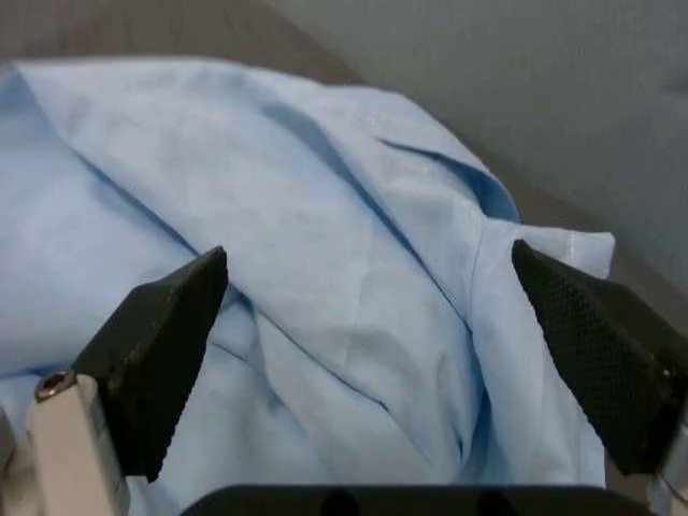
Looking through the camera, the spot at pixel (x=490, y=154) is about 43.6 cm away.
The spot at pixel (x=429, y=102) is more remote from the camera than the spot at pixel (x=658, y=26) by 12.5 cm.
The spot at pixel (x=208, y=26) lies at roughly 39.8 cm from the camera.
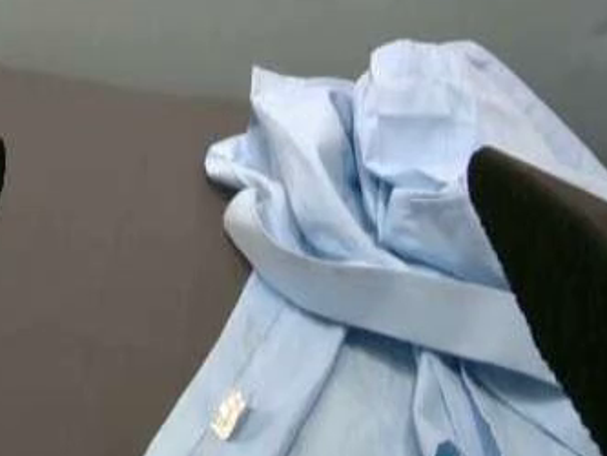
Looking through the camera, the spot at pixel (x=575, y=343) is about 11.0 cm away.
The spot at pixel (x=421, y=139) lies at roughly 50.3 cm from the camera.
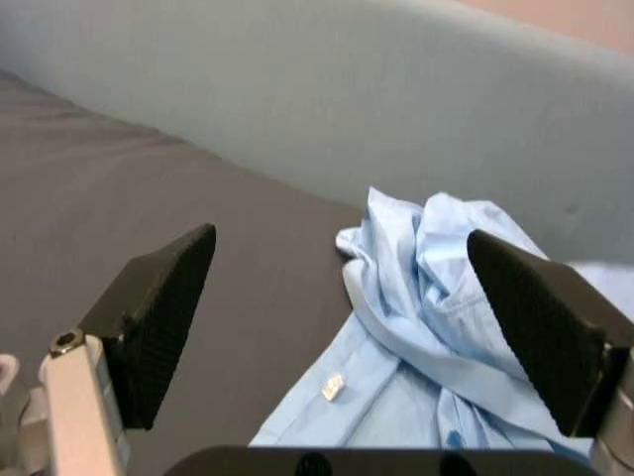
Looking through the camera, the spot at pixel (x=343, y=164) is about 75.0 cm away.
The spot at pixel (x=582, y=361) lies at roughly 7.7 cm from the camera.
